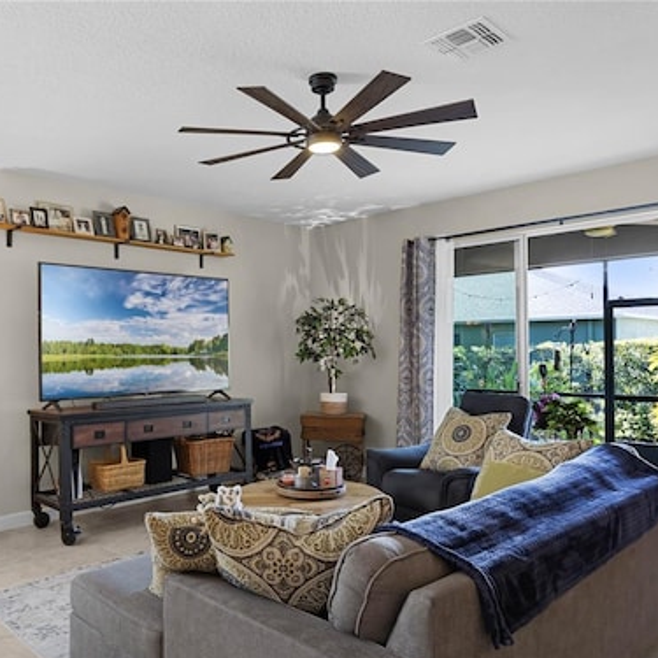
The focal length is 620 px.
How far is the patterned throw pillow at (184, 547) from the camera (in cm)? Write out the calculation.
Opposite edges: (161, 512), (161, 595)
True span ≈ 25.5 cm
Apparent span = 595 - 512 = 83 px
Depth = focal length · true span / apparent span = 620 · 25.5 / 83 = 190.5 cm
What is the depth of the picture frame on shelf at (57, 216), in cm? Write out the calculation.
Opposite edges: (38, 201), (73, 231)
True span ≈ 34.6 cm
Apparent span = √((73 - 38)² + (231 - 201)²) = 46 px
Depth = focal length · true span / apparent span = 620 · 34.6 / 46 = 466.3 cm
